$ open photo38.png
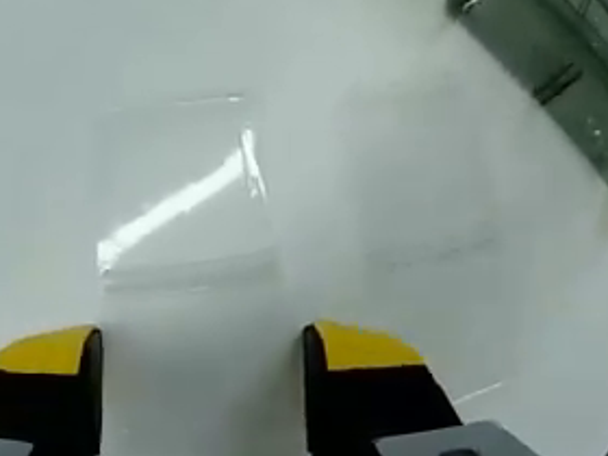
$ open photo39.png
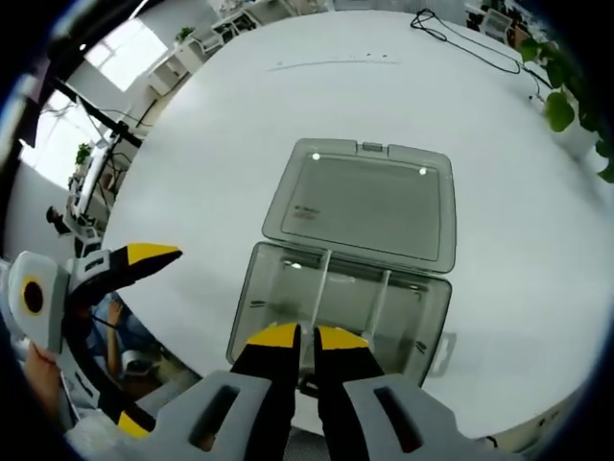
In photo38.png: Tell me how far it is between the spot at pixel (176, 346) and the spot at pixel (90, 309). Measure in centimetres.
~2.7 centimeters

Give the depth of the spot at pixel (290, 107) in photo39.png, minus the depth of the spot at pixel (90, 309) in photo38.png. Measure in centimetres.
14.9 centimeters

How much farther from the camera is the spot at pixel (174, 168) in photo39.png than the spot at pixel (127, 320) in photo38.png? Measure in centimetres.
19.7 centimeters

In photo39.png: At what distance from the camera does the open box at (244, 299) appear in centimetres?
~15.7 centimeters

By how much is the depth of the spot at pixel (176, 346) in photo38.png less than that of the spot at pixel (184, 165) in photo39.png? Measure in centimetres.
18.3 centimeters

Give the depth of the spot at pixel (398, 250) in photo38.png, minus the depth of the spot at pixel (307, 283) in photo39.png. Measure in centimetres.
-4.6 centimeters

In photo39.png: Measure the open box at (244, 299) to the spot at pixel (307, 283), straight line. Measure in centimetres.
~6.1 centimeters

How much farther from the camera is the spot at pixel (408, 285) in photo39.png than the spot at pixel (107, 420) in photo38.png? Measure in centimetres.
4.5 centimeters

